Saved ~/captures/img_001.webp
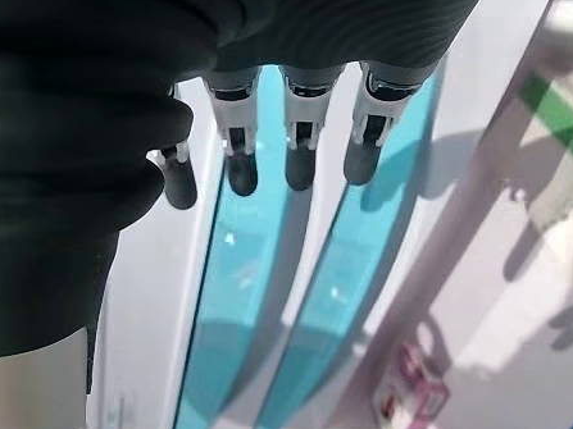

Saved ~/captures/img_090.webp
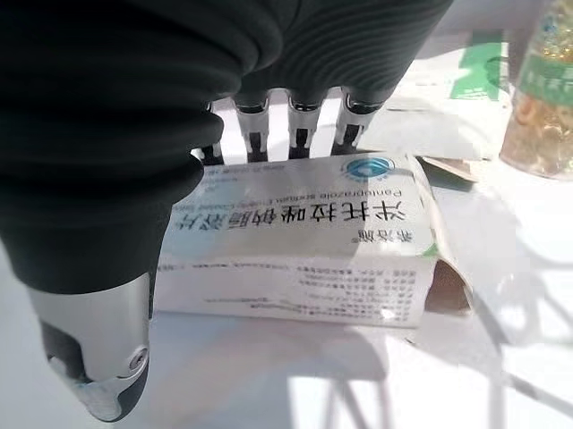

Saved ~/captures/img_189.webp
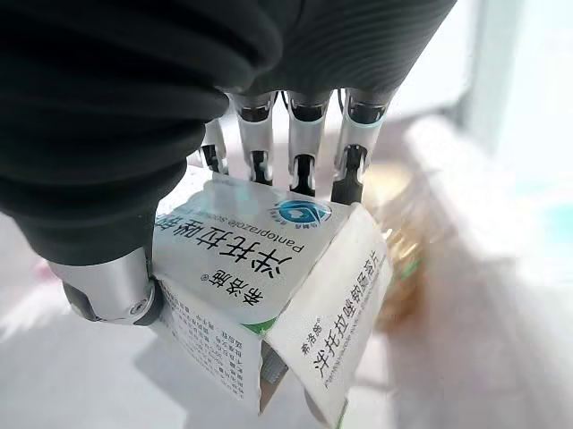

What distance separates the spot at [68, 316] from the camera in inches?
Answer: About 9.7 inches.
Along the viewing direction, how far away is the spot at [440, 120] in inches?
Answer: About 6.5 inches.
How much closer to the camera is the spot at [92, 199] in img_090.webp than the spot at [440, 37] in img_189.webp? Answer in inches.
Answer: 4.2 inches.
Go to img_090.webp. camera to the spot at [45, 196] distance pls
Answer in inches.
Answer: About 1.4 inches.
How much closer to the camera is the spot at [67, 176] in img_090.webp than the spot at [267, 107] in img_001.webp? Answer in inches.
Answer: 7.0 inches.
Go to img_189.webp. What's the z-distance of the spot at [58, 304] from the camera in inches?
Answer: About 10.4 inches.
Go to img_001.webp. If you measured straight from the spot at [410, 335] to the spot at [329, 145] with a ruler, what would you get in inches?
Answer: About 10.8 inches.
